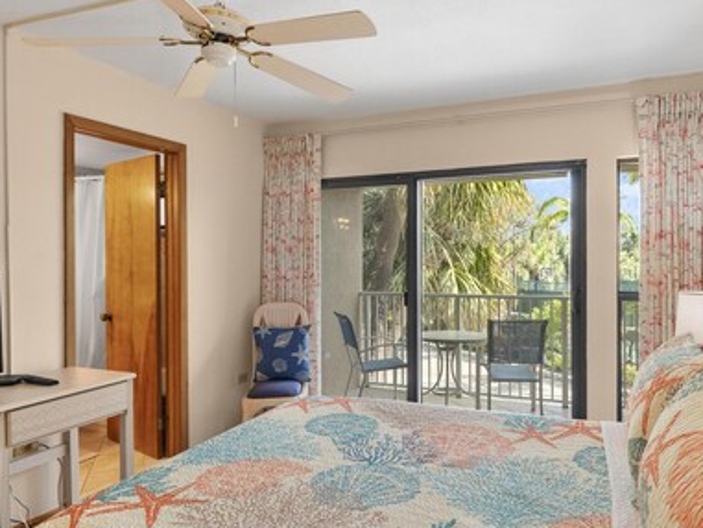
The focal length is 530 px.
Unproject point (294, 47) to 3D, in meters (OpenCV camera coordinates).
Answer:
(-0.32, -1.25, 3.12)

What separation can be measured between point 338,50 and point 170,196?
174cm

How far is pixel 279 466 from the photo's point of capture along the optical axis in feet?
6.20

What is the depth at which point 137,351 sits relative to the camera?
4.23 meters

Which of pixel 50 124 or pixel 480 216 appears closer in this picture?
pixel 50 124

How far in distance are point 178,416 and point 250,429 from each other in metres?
2.01

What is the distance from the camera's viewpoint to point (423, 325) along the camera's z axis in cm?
449

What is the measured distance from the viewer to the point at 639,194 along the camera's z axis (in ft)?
11.6

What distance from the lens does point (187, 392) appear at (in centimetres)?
408

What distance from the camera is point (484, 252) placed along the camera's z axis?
14.9 feet

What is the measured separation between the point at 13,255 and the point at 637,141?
3.90m

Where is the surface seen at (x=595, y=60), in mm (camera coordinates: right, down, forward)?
(1496, -1244, 3143)

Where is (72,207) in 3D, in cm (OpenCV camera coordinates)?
(-166, -34, 334)

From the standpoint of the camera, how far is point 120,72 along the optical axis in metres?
3.61

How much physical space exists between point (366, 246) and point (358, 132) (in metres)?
0.99

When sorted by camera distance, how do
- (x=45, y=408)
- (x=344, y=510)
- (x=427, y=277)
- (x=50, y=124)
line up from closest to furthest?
1. (x=344, y=510)
2. (x=45, y=408)
3. (x=50, y=124)
4. (x=427, y=277)

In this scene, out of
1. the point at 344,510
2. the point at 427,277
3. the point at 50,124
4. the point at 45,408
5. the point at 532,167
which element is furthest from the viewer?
the point at 427,277

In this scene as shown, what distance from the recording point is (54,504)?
3.17 meters

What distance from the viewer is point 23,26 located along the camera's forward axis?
2948 mm

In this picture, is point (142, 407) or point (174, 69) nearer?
point (174, 69)

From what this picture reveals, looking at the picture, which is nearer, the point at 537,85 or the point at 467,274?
the point at 537,85

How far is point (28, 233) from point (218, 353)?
1.74 m

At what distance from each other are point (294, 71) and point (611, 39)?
1806mm
